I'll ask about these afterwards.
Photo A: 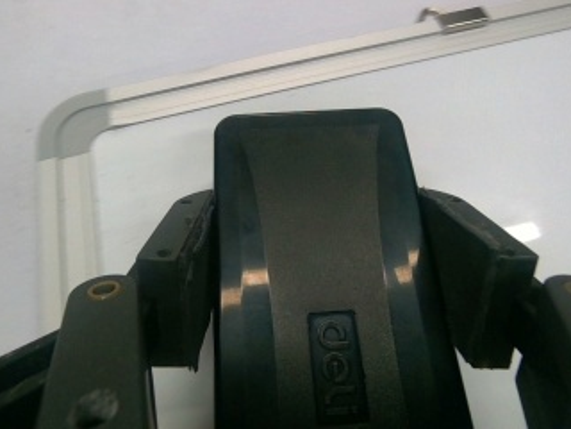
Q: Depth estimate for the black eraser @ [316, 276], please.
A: roughly 8 cm
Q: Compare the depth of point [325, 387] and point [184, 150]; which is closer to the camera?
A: point [325, 387]
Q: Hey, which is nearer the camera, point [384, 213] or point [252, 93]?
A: point [384, 213]
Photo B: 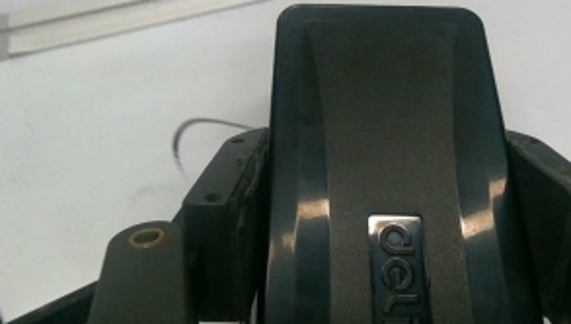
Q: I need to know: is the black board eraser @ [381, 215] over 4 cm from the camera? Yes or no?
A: yes
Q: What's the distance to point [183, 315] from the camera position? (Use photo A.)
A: roughly 7 cm
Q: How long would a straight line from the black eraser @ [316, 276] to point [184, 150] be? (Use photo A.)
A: roughly 8 cm
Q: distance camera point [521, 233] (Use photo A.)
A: roughly 12 cm
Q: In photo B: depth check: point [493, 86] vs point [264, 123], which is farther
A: point [264, 123]
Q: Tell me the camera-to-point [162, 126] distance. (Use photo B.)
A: roughly 13 cm
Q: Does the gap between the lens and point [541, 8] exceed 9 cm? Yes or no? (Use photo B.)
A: yes
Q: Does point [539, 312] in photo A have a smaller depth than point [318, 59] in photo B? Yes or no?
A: yes
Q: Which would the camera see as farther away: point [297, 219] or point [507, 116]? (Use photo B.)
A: point [507, 116]
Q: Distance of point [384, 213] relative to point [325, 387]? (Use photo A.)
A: roughly 4 cm
